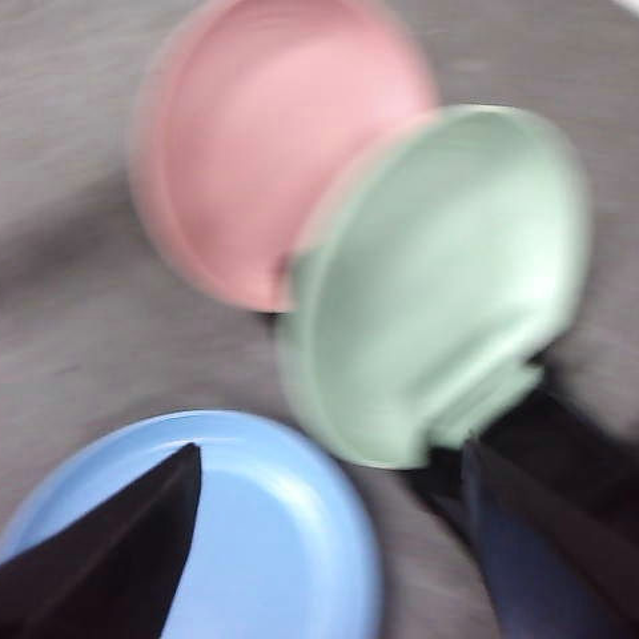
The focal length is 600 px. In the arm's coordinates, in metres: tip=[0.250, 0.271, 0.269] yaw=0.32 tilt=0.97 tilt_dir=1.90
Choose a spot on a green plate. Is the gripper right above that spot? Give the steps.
Green plate: pixel (443, 273)
Going straight down, the gripper lands at: (336, 629)
Error right in the picture ~ 0.063 m
Error up in the picture ~ 0.176 m
Picture right, in the arm's axes = (cos(yaw), sin(yaw)) = (cos(0.32), sin(0.32)) = (0.949, 0.315)
Picture up, in the arm's axes = (-sin(yaw), cos(yaw)) = (-0.315, 0.949)
Move = error right * picture right + error up * picture up = 0.063 * (0.949, 0.315) + 0.176 * (-0.315, 0.949) = (0.004, 0.187) m
New position = tip + move = (0.250, 0.271) + (0.004, 0.187) = (0.254, 0.458) m
Length of the move = sqrt(0.004**2 + 0.187**2) = 0.187 m
Lined up (within 0.02 m)? 0.187 >= 0.02, so no
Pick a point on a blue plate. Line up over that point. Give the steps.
Blue plate: pixel (284, 562)
Going straight down, the gripper lands at: (336, 629)
Error right in the picture ~ -0.030 m
Error up in the picture ~ 0.034 m
Picture right, in the arm's axes = (cos(yaw), sin(yaw)) = (cos(0.32), sin(0.32)) = (0.949, 0.315)
Picture up, in the arm's axes = (-sin(yaw), cos(yaw)) = (-0.315, 0.949)
Move = error right * picture right + error up * picture up = -0.030 * (0.949, 0.315) + 0.034 * (-0.315, 0.949) = (-0.039, 0.023) m
New position = tip + move = (0.250, 0.271) + (-0.039, 0.023) = (0.211, 0.294) m
Length of the move = sqrt((-0.039)**2 + 0.023**2) = 0.045 m
Lined up before moving (within 0.02 m)? 0.045 >= 0.02, so no
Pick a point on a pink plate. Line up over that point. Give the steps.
Pink plate: pixel (269, 92)
Going straight down, the gripper lands at: (336, 629)
Error right in the picture ~ -0.043 m
Error up in the picture ~ 0.290 m
Picture right, in the arm's axes = (cos(yaw), sin(yaw)) = (cos(0.32), sin(0.32)) = (0.949, 0.315)
Picture up, in the arm's axes = (-sin(yaw), cos(yaw)) = (-0.315, 0.949)
Move = error right * picture right + error up * picture up = -0.043 * (0.949, 0.315) + 0.290 * (-0.315, 0.949) = (-0.132, 0.262) m
New position = tip + move = (0.250, 0.271) + (-0.132, 0.262) = (0.118, 0.533) m
Length of the move = sqrt((-0.132)**2 + 0.262**2) = 0.293 m
Lined up before moving (within 0.02 m)? 0.293 >= 0.02, so no
